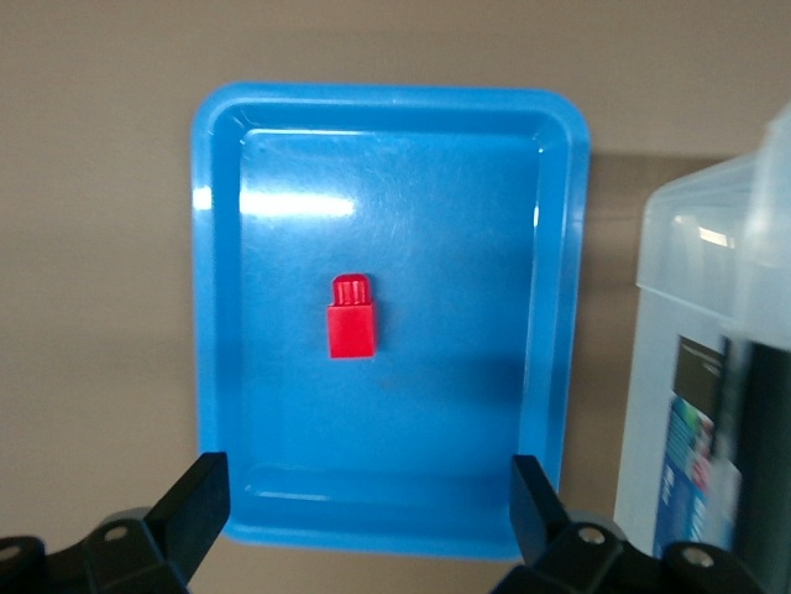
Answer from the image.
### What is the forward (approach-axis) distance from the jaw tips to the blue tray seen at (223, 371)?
189 mm along the approach axis.

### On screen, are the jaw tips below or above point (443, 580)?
The jaw tips appear above point (443, 580) in the image.

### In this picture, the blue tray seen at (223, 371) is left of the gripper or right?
Going by the photo, left.

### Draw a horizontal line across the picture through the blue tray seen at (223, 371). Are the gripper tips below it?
Yes.

